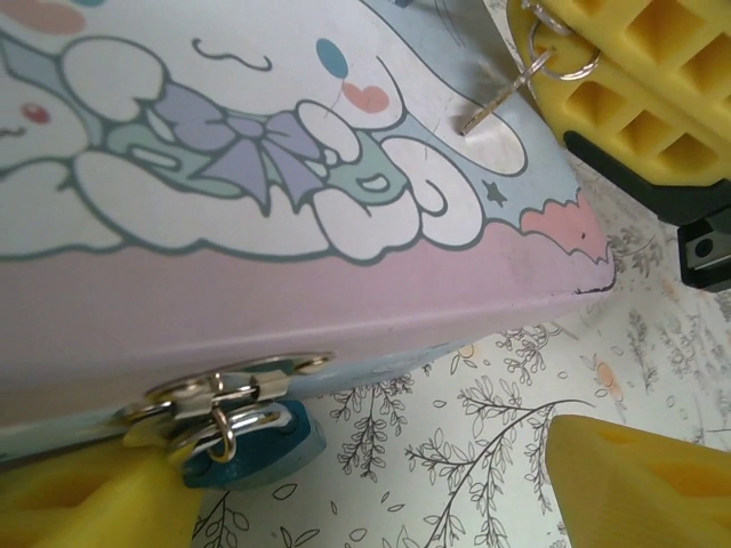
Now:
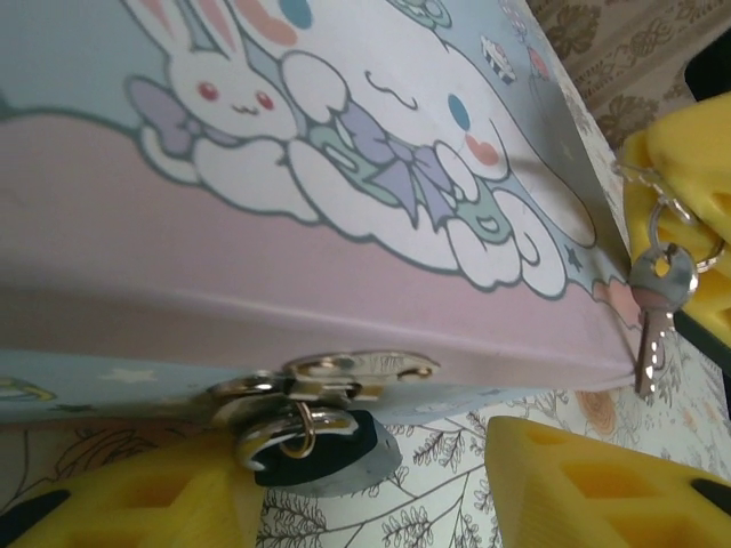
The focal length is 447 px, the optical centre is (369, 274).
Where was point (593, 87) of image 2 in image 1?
out of view
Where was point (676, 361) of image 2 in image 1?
[659, 240]
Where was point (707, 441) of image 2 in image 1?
[691, 310]
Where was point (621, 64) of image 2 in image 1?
out of view
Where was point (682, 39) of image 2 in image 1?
out of view
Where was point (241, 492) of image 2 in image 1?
on the gripper
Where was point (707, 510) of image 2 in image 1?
on the gripper
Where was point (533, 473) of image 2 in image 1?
on the gripper
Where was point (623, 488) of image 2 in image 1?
on the gripper
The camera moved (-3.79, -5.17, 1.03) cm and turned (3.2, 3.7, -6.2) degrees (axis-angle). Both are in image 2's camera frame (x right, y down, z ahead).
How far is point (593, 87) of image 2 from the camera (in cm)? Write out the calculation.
Same point in image 1: out of view, so can't triangulate
Depth by eye ≈ 56.4 cm
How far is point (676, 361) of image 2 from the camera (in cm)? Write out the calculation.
Same point in image 1: (659, 240)
Lens distortion: small
Corrected for the turn = (659, 240) rotated by (-3.2, -3.7, 6.2) degrees = (620, 295)
Parallax in y = 295 - 361 = -66 px
Pixels from centre = 295 - 274 = 21 px
Depth = (focal length · move down - pixels from centre · move ahead) / parallax = (447 · (-5.17) - 21 · 1.03) / (-66) = (-2310.99 - 21.63) / (-66) = -2332.62 / (-66) = 35.3 cm
